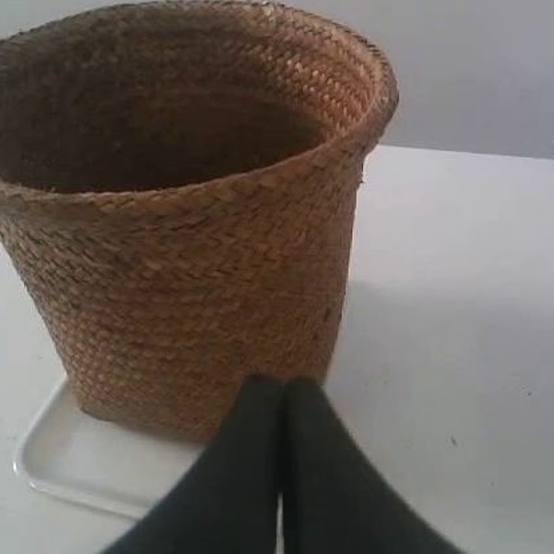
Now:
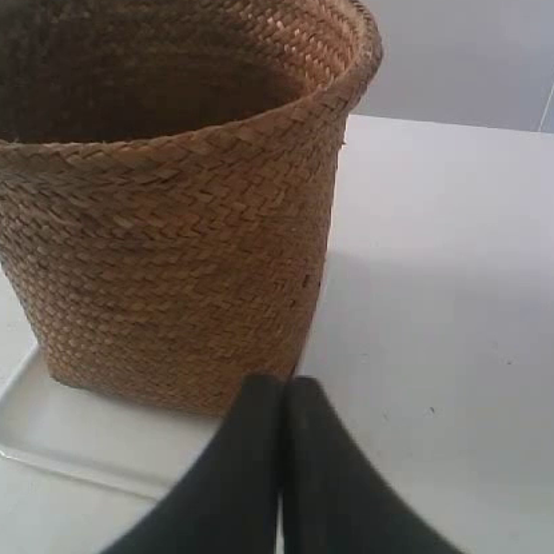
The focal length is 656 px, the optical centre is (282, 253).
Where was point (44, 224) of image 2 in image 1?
[77, 267]
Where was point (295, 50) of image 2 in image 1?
[314, 90]
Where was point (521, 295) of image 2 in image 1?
[541, 324]
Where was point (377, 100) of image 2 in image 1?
[394, 127]
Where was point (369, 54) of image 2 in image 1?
[385, 99]
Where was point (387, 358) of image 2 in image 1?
[408, 389]
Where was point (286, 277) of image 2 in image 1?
[308, 312]
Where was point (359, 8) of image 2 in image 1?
[375, 53]
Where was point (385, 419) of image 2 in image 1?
[407, 451]
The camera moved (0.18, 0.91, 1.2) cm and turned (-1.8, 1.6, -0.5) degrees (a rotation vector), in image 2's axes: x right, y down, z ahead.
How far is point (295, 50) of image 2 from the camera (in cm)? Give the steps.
Match in image 1: (314, 90)
Lens distortion: small
Corrected for the turn = (314, 90) rotated by (1.8, -1.6, 0.5) degrees = (297, 68)
Shift in y = 68 - 50 = 18 px
Pixels from centre = 68 - 253 = -185 px
Depth = (focal length * move down - pixels from centre * move ahead) / shift = (656 * 0.91 - (-185) * 1.2) / 18 = (596.96 - (-222)) / 18 = 818.96 / 18 = 45.5 cm
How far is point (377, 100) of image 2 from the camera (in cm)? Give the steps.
Match in image 1: (394, 127)
Lens distortion: small
Corrected for the turn = (394, 127) rotated by (1.8, -1.6, 0.5) degrees = (377, 107)
Shift in y = 107 - 100 = 7 px, too small to triangulate
Depth ~ 115.1 cm
